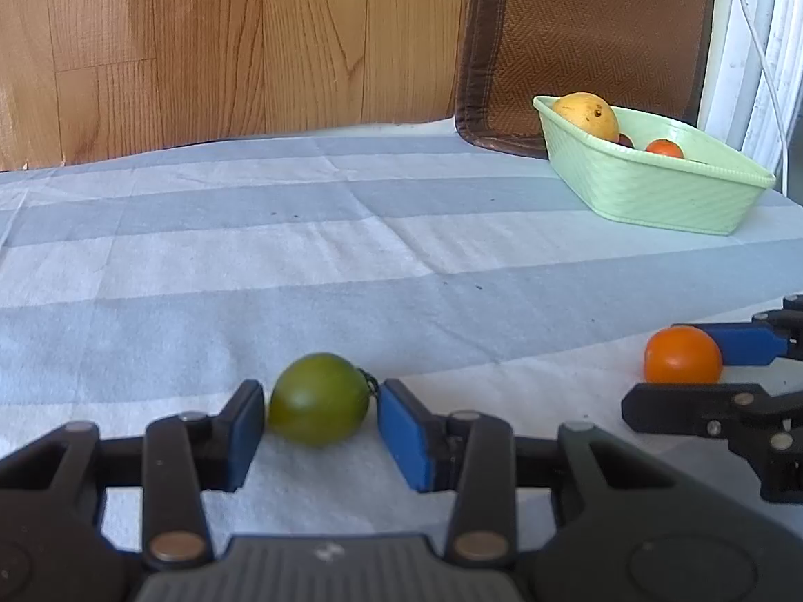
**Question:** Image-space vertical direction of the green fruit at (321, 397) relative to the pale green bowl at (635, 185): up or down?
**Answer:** Down

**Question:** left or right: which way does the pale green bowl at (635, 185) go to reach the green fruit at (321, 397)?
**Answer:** Left

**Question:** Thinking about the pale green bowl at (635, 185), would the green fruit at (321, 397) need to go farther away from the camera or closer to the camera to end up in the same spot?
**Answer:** Farther

